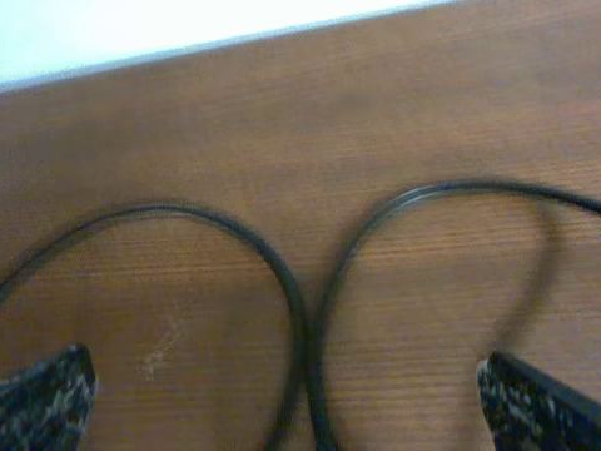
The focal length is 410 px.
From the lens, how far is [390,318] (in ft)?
0.524

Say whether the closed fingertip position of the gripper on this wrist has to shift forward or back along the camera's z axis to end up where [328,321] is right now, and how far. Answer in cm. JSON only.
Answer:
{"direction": "forward", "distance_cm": 6.9}

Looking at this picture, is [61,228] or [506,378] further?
[61,228]

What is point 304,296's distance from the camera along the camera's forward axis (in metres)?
0.170

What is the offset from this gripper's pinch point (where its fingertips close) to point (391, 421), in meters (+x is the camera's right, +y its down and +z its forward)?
(0.034, 0.036, 0.049)

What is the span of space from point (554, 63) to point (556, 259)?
104 mm

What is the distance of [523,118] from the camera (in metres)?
0.188

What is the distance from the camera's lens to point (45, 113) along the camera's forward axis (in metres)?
0.259

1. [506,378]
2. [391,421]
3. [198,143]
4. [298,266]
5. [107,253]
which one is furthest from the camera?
[198,143]

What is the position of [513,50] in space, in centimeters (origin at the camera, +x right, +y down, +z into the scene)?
(10.9, -8.9, 20.7)

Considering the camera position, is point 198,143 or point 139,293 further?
point 198,143

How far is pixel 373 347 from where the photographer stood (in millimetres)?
156

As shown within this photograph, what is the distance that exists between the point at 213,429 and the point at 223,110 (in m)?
0.160

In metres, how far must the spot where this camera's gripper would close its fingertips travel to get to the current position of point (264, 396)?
0.069

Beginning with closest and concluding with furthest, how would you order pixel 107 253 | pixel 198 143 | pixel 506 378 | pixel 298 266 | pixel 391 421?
pixel 506 378, pixel 391 421, pixel 298 266, pixel 107 253, pixel 198 143

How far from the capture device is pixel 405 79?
0.695ft

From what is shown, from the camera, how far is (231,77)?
0.239 m

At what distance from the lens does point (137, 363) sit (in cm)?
17.2

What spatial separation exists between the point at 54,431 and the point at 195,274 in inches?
4.26

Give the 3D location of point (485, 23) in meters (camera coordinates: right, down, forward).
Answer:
(0.100, -0.109, 0.219)

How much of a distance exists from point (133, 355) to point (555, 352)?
0.165 metres

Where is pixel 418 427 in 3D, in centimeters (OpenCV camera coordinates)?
(4.1, 7.1, 14.1)

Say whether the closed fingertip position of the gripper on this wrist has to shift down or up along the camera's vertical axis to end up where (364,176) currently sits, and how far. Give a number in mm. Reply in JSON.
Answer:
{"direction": "up", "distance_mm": 57}

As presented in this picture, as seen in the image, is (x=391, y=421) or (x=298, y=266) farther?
(x=298, y=266)

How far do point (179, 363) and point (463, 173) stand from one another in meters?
0.148

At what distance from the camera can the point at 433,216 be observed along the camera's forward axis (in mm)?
175

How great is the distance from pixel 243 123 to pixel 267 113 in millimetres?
14
